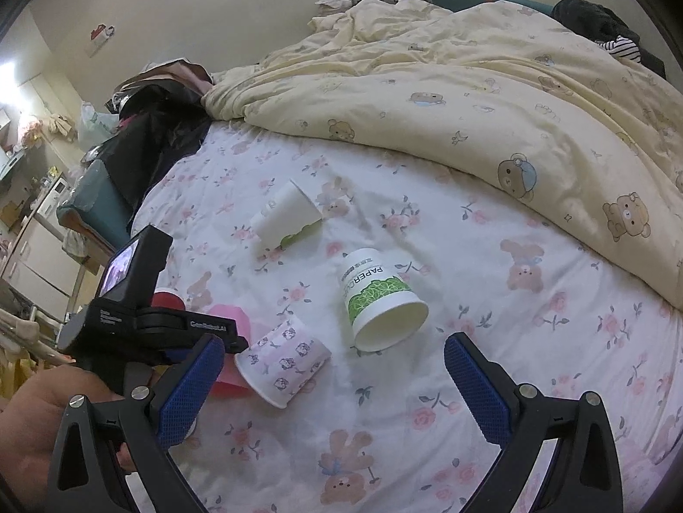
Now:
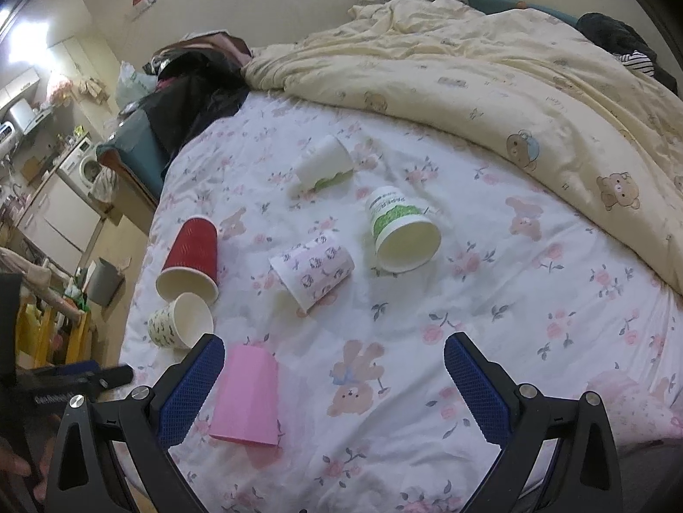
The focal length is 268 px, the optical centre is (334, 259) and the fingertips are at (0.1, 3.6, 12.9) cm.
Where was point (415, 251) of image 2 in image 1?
[399, 326]
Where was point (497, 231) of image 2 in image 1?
[493, 288]
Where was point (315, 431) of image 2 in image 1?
out of view
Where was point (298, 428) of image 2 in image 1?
out of view
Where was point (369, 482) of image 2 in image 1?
out of view
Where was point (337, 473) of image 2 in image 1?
out of view
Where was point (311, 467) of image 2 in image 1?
out of view
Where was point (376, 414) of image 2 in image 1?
[369, 502]
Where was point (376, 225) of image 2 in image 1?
[351, 305]
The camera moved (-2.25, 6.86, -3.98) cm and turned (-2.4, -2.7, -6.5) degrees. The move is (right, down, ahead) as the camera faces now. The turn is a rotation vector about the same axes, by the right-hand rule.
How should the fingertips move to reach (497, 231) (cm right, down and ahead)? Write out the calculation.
In image 1: (493, 288)
Lens distortion: too large to triangulate
Depth by eye ≈ 26.3 cm
Right of the camera ≈ 18.6 cm
Down from the camera ≈ -3.2 cm
From the fingertips = (right, down, depth) − fingertips = (18.6, -3.2, 26.3) − (0.1, 3.6, 12.9) = (18.5, -6.8, 13.4) cm
Between the fingers? no
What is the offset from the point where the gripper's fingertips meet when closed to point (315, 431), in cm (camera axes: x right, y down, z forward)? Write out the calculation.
In image 1: out of view, so can't triangulate
Depth by eye ≈ 20.9 cm
Right of the camera ≈ -1.8 cm
Down from the camera ≈ 15.8 cm
From the fingertips = (right, down, depth) − fingertips = (-1.8, 15.8, 20.9) − (0.1, 3.6, 12.9) = (-1.9, 12.2, 8.0) cm
Between the fingers? no
